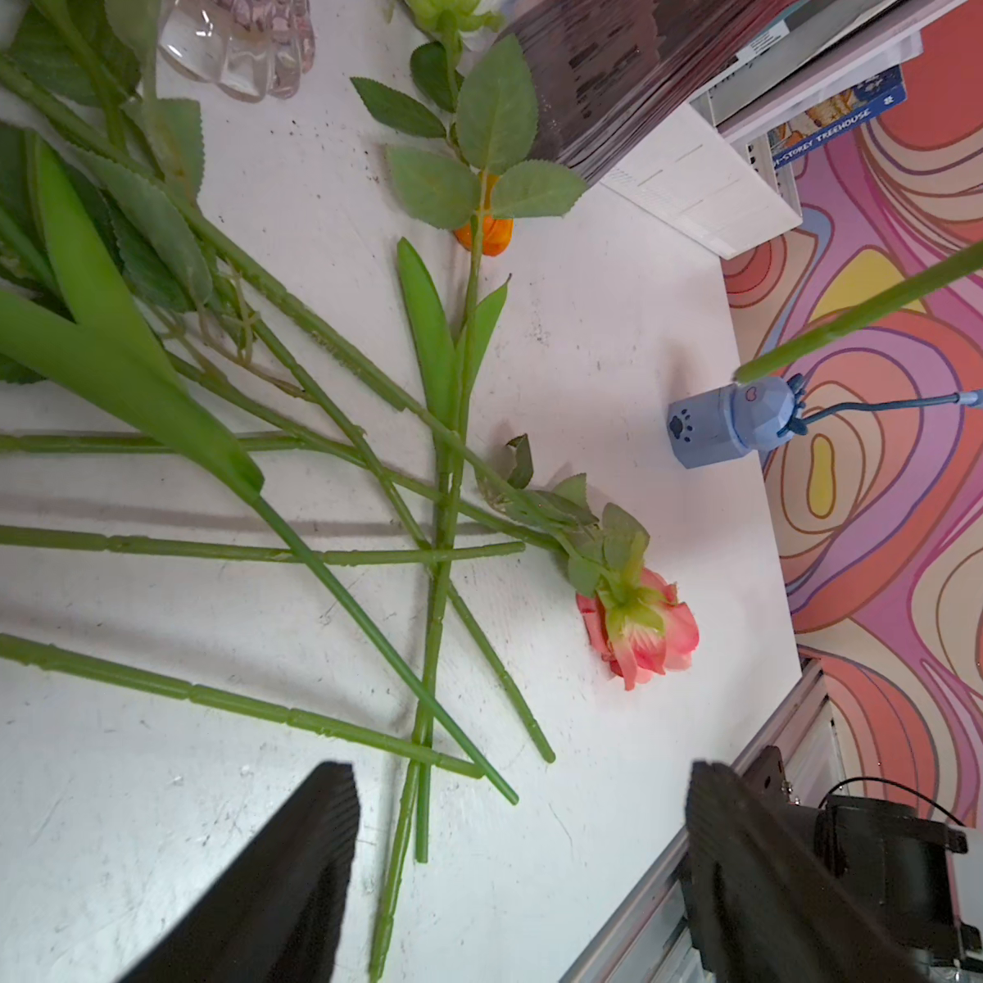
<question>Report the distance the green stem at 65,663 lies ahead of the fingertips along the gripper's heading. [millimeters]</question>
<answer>The green stem at 65,663 is 60 millimeters ahead.</answer>
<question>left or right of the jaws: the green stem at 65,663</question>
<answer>Pretty sure it's left.</answer>
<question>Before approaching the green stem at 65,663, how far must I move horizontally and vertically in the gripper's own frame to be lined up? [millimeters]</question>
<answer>Move the gripper 134 millimeters left and 30 millimeters down.</answer>
